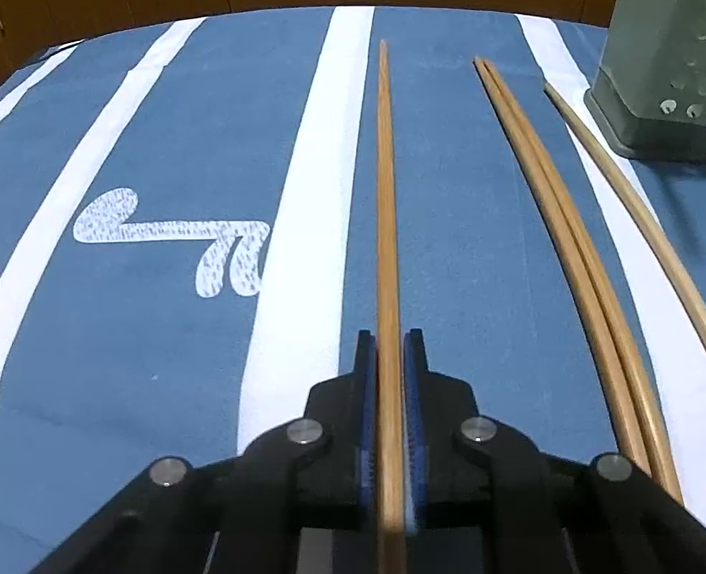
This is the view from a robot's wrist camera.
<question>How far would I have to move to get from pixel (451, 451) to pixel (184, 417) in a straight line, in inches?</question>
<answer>Approx. 3.2in.</answer>
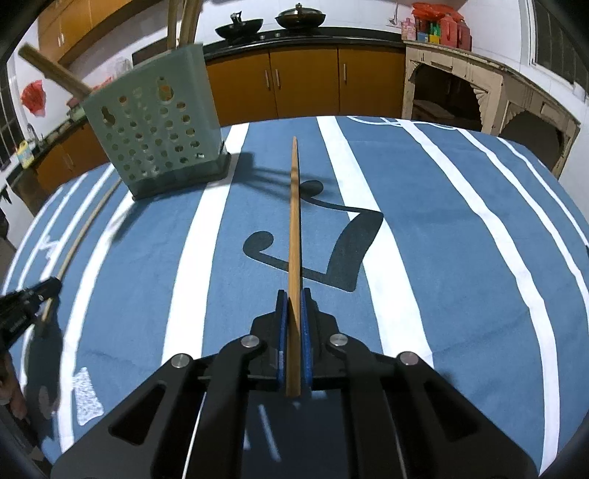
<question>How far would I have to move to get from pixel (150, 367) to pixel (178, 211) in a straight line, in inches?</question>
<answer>Approx. 5.6in.</answer>
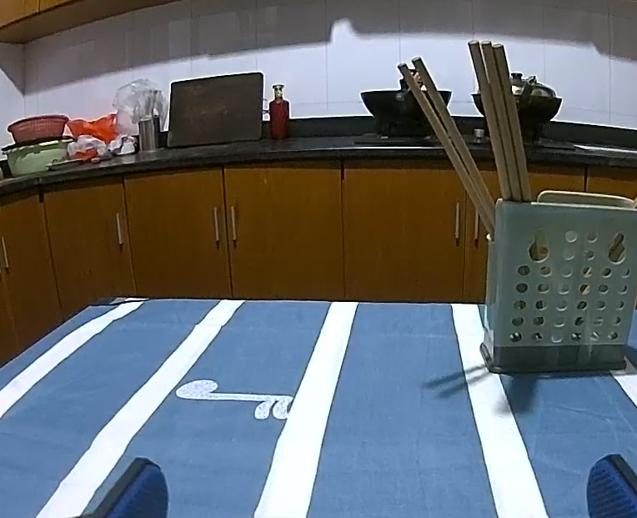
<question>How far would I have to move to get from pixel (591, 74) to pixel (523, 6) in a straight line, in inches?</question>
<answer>Approx. 15.7in.</answer>
